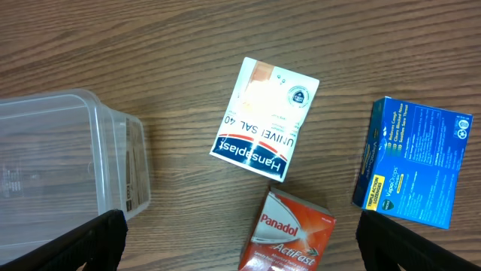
(1) What left-right shift would put the TCP in line with the blue box at <418, 135>?
Solution: 172 millimetres to the right
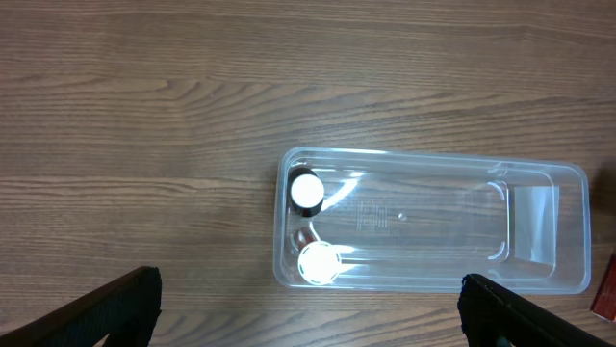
(2) What left-right shift would put the TCP in line with the white cap at <306, 186>?
Solution: 3 millimetres to the left
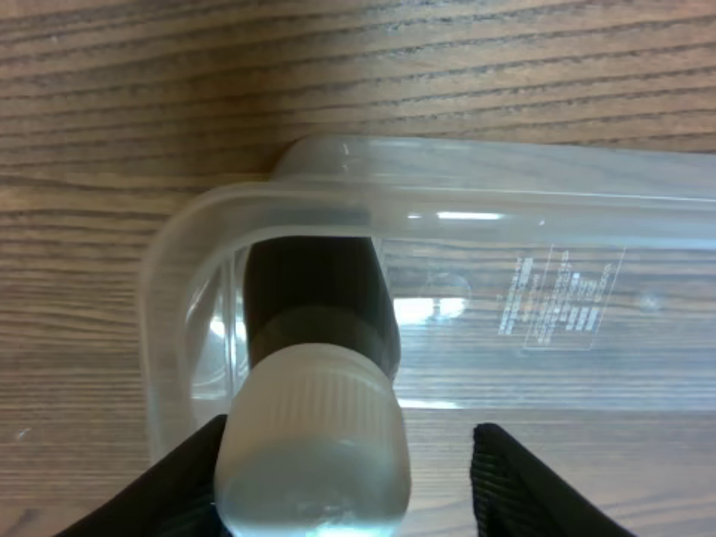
(3) What left-right shift would put the TCP in line with the white cap at <312, 472>?
Solution: 5 millimetres to the left
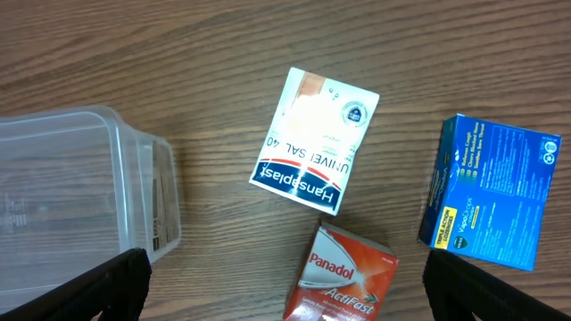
(4) What left-right shift would put the TCP in line with the blue box at <496, 160>?
Solution: 172 millimetres to the right
